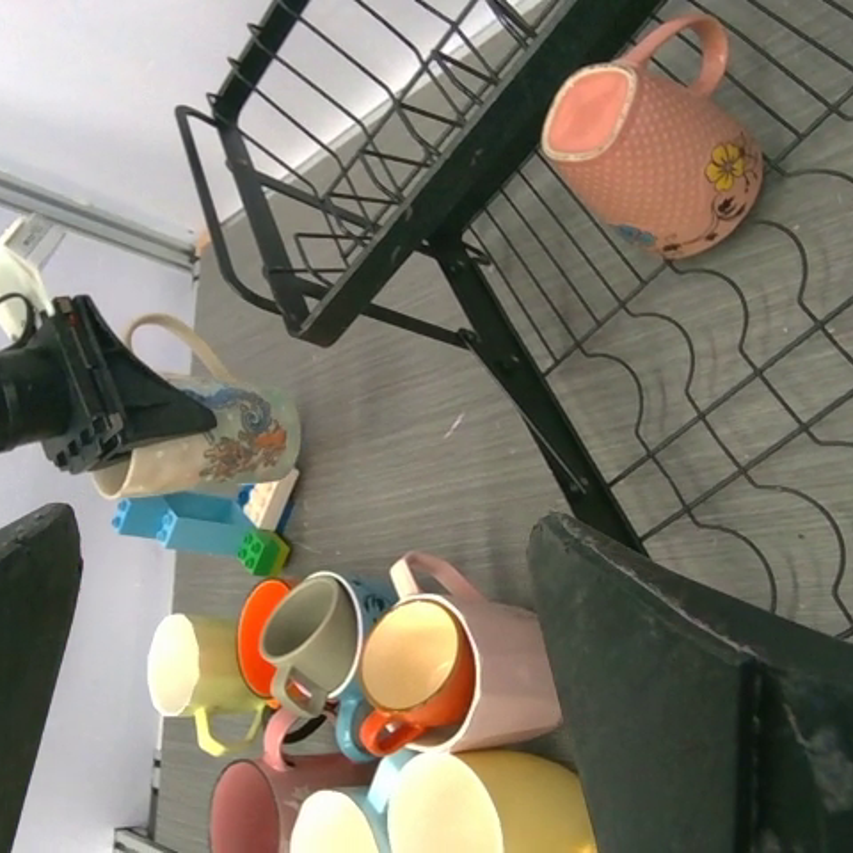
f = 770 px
If a robot asked for the rightmost of the orange mug at (418, 674) and the pink mug at (654, 155) picked the orange mug at (418, 674), did it make a mistake?
[A] yes [B] no

A

From the camera's angle, does the pink mug at (654, 155) head right if it's pushed away from the orange mug at (418, 674)?
[A] yes [B] no

A

If the gripper moved sideways into the handle at (654, 39), which side of the gripper, right or left, would trail behind the contact, as the camera sees it?
[A] right [B] left

B

Which side of the handle at (654, 39) would you tap to send it toward the middle of the picture, right or left?
[A] left [B] right

B

